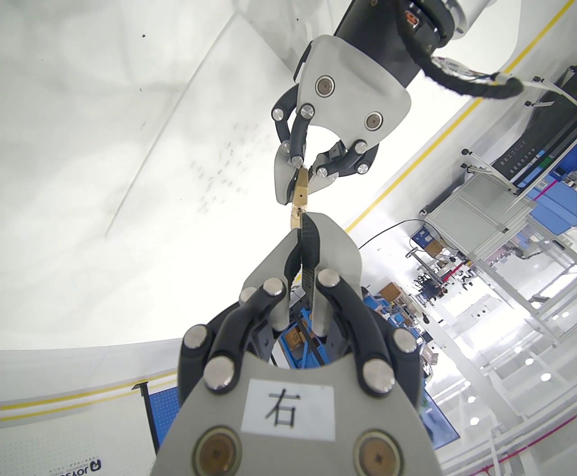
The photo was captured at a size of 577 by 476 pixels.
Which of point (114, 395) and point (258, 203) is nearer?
point (258, 203)

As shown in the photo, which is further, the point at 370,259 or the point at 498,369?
the point at 498,369

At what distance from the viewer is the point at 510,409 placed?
3.349 meters

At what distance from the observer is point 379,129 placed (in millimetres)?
148

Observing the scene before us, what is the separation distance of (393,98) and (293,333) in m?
3.062

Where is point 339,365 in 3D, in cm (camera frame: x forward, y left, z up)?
(6.1, -1.3, -4.0)

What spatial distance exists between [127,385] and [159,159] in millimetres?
3279

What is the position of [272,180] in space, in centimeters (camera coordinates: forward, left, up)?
(32.9, 3.2, 7.1)

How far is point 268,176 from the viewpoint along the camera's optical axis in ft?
1.048

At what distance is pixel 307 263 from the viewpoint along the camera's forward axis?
0.111m

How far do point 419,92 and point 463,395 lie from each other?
6.139 metres

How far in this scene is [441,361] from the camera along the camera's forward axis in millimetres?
4414

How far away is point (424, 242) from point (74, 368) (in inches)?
175.62

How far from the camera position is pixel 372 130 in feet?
0.490

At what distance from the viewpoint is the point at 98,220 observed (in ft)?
0.793

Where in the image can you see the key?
(296, 215)

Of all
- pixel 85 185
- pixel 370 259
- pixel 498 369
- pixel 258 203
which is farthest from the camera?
pixel 498 369

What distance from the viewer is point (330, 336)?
8.5cm
